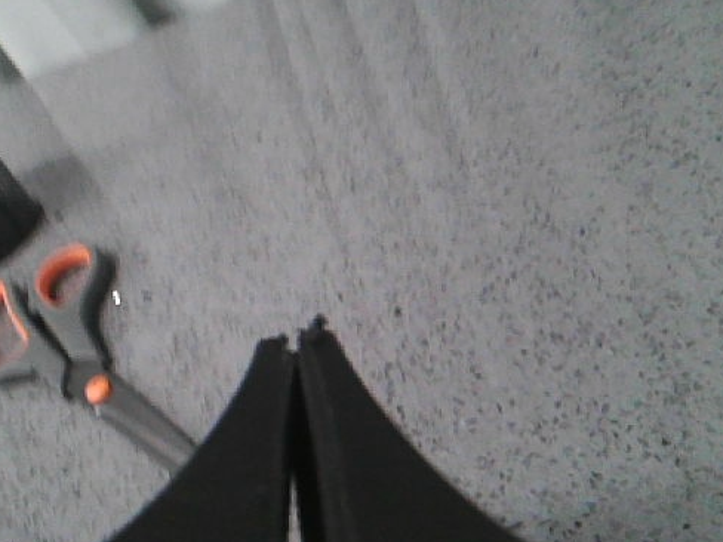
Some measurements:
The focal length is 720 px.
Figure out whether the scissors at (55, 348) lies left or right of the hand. The answer is left.
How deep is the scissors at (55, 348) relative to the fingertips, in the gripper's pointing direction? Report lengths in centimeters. 18.4cm in the pointing direction.
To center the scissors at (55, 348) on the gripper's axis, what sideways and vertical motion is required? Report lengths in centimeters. Move 10.7cm to the left and 10.9cm down.
